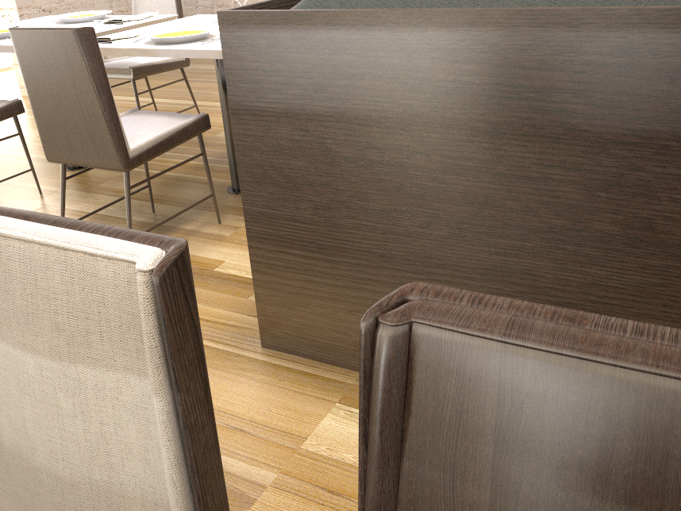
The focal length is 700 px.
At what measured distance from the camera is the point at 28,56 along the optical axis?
7.94ft

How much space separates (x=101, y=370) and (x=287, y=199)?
1.20 meters

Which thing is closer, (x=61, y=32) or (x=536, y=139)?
(x=536, y=139)

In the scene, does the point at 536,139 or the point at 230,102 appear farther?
the point at 230,102

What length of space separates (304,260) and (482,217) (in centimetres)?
53

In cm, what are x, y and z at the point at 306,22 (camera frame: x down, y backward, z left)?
(-54, -161, 8)

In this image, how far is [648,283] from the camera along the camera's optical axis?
4.89 ft

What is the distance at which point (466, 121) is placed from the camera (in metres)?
1.53

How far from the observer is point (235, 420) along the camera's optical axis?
184cm

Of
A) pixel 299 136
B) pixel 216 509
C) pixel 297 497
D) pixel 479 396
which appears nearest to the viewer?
pixel 479 396

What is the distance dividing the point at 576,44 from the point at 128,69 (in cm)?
316

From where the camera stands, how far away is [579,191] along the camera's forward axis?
4.85 ft

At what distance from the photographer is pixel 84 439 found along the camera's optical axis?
733 mm

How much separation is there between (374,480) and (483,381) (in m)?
0.13

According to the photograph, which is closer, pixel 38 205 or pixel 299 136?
pixel 299 136

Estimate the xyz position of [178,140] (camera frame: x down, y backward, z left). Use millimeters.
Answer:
(-448, -2713, 627)

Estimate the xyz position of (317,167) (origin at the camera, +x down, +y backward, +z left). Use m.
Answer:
(-0.22, -1.77, 0.06)

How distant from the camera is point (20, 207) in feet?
11.2

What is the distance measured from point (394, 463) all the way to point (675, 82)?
1.07m

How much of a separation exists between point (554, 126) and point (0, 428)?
3.75ft

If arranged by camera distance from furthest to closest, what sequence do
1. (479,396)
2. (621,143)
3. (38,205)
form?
(38,205) → (621,143) → (479,396)

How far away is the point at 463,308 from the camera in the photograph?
0.51m

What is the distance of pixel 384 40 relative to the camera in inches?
60.7
